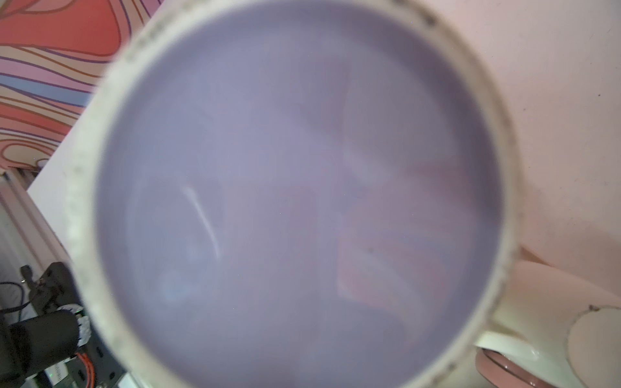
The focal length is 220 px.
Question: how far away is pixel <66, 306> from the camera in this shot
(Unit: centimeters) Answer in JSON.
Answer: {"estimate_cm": 30.8}

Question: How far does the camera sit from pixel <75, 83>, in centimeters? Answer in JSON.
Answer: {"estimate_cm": 39.5}

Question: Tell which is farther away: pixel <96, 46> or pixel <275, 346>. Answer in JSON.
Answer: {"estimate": "pixel <96, 46>"}

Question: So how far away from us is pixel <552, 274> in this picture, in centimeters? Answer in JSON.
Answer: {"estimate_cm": 15.8}

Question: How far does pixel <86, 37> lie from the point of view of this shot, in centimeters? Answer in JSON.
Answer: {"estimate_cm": 37.2}

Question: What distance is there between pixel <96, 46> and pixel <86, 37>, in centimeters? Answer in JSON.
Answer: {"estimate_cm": 1.6}

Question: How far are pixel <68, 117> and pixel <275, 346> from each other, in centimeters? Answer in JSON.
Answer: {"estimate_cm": 58.0}

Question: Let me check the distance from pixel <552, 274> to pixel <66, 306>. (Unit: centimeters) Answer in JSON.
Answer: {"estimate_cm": 54.6}

